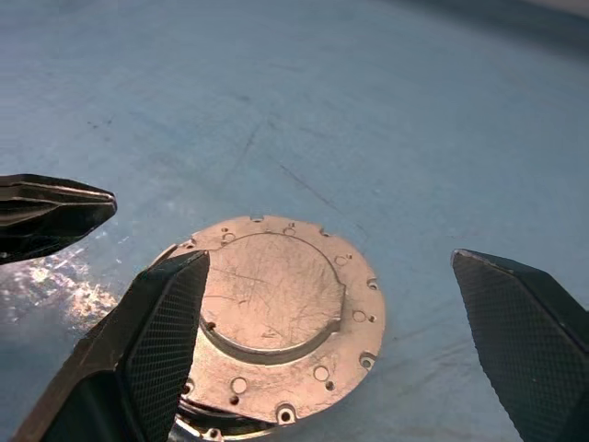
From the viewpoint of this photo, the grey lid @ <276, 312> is 14.3 centimetres away.
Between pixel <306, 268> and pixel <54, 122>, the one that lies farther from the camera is pixel <54, 122>.
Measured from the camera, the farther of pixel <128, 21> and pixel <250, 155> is pixel <128, 21>.
